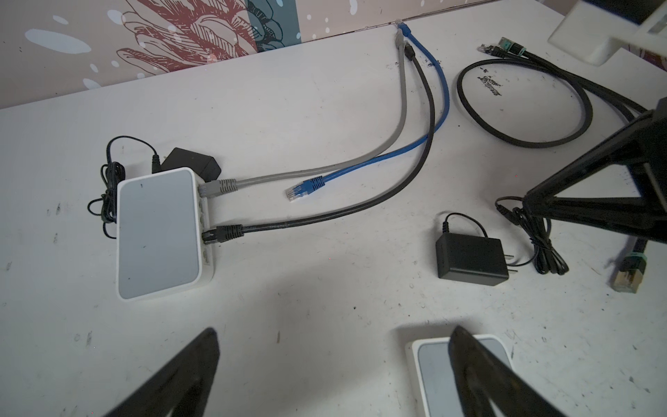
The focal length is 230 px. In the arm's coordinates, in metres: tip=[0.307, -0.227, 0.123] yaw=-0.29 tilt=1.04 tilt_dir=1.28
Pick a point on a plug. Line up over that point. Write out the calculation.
Plug: pixel (469, 256)
Going straight down, the gripper lands at: (329, 353)
Error right in the picture ≈ 0.119 m
Error up in the picture ≈ 0.065 m
Picture right, in the arm's axes = (cos(yaw), sin(yaw)) = (cos(-0.29), sin(-0.29)) = (0.958, -0.286)
Picture up, in the arm's axes = (-sin(yaw), cos(yaw)) = (0.286, 0.958)
Move = error right × picture right + error up × picture up = 0.119 × (0.958, -0.286) + 0.065 × (0.286, 0.958) = (0.133, 0.028) m
Goal = tip + move = (0.307, -0.227) + (0.133, 0.028) = (0.440, -0.199) m
Distance to move = √(0.133² + 0.028²) = 0.136 m
Lined up before the move (within 0.02 m)? 0.136 ≥ 0.02, so no
